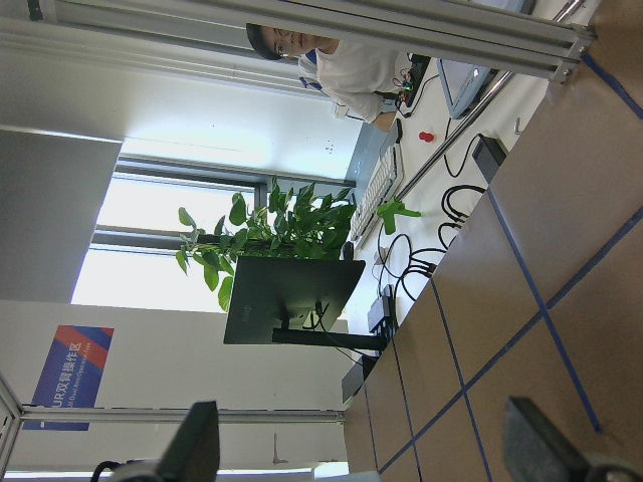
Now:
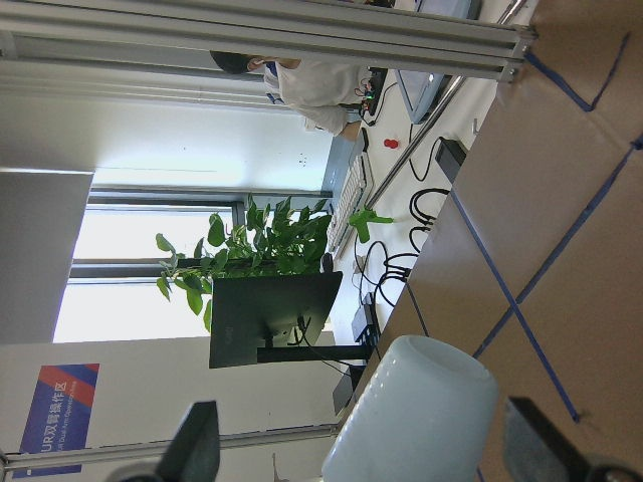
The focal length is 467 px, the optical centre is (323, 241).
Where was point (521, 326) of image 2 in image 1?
[549, 332]
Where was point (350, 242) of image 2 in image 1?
[373, 233]
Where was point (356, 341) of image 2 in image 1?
[370, 332]
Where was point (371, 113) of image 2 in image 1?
[407, 105]
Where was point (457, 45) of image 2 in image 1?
[514, 40]
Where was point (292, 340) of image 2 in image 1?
[308, 324]
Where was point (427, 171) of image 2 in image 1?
[462, 167]
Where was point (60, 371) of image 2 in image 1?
[76, 331]
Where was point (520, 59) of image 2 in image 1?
[576, 60]
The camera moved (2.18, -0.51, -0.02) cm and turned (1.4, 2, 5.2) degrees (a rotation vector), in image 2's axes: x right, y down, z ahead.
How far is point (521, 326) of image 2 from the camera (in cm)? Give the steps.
In image 1: (549, 332)
Lens distortion: small
Corrected for the turn = (549, 332) rotated by (-1.4, -2, -5.2) degrees = (538, 322)
Shift in x = 538 − 521 = 17 px
Pixels from centre = 538 − 323 = 215 px
Depth = (focal length × move right − pixels from centre × move ahead) / shift = (467 × 2.18 − 215 × (-0.02)) / 17 = (1018.06 − (-4.3)) / 17 = 1022.36 / 17 = 60.1 cm
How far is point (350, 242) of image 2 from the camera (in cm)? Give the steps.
In image 1: (373, 233)
Lens distortion: small
Corrected for the turn = (373, 233) rotated by (-1.4, -2, -5.2) degrees = (356, 241)
Shift in x = 356 − 350 = 6 px, too small to triangulate
Estimated depth ≈ 155.2 cm
